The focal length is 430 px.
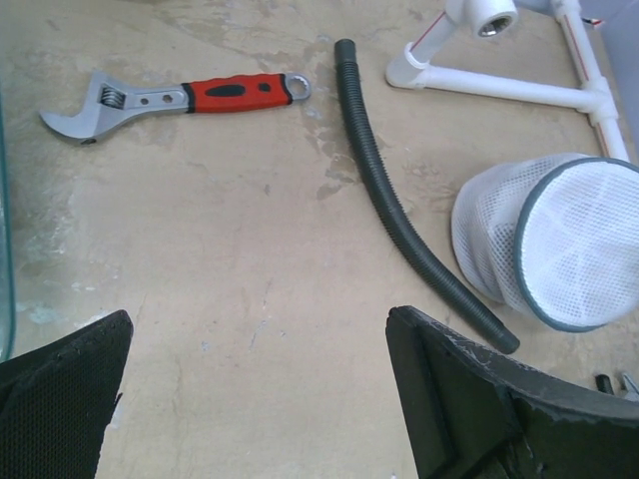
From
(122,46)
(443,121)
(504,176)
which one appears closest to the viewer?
(122,46)

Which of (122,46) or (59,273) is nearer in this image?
(59,273)

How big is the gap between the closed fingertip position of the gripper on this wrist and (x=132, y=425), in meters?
0.233

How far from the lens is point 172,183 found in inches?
14.64

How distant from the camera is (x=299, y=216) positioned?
1.372ft

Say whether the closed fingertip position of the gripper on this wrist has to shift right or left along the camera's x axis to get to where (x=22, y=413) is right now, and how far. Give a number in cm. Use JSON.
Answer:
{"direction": "left", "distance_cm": 4.1}

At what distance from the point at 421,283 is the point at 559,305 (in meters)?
0.126

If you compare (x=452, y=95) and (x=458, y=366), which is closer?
(x=458, y=366)

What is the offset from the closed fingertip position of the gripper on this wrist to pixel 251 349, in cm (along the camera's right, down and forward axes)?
(-4.0, 6.8, 21.8)

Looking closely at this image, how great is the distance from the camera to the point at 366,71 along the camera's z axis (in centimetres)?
50.7

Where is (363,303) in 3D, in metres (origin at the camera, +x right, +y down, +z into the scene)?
(0.043, 0.063, 0.424)

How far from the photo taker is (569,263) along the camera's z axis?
420mm

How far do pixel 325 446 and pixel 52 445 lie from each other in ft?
1.040

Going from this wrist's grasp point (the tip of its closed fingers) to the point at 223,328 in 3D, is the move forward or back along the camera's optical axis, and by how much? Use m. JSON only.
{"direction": "forward", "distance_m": 0.212}

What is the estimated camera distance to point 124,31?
1.275ft

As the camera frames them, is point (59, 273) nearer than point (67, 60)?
Yes

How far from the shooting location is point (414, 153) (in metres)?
0.506

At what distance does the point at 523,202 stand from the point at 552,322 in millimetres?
115

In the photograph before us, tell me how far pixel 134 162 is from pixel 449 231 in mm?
342

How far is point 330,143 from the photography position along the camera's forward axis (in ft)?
1.499

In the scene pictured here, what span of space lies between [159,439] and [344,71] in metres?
0.395

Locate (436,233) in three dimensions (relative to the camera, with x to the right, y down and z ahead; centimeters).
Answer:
(13.0, -0.7, 48.9)

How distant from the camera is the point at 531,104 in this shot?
0.625 metres

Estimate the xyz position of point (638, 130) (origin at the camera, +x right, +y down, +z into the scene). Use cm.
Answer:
(52.0, -17.9, 73.7)

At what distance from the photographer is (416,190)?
1.615 ft

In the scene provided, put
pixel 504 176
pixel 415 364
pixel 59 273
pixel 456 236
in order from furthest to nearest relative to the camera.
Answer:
pixel 456 236 → pixel 504 176 → pixel 59 273 → pixel 415 364

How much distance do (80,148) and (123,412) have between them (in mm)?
217
